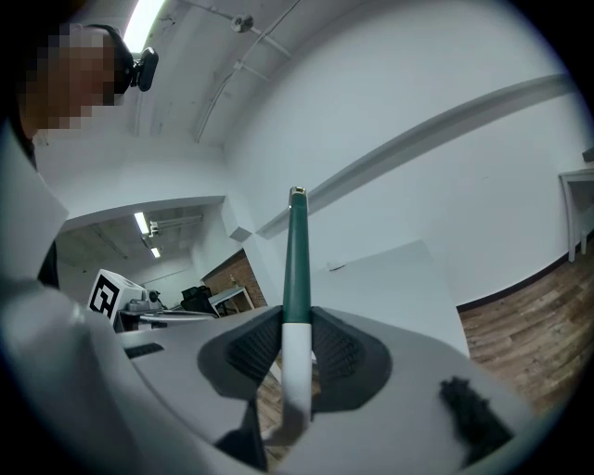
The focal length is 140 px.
The vector from the surface at (304, 327) to the surface at (377, 245) has a length of 3.8 ft.
The vector from the pole at (298, 270) to the surface at (248, 266) has a length of 8.3 ft.
The vector from the surface at (306, 128) to the surface at (259, 153) has a length of 2.2 ft.
The vector from the surface at (251, 296) to the surface at (210, 271) has a length of 6.0 ft.
The surface at (248, 266) sits 8.0 ft from the camera.
In camera coordinates, the surface at (251, 296) has a depth of 8.5 ft.
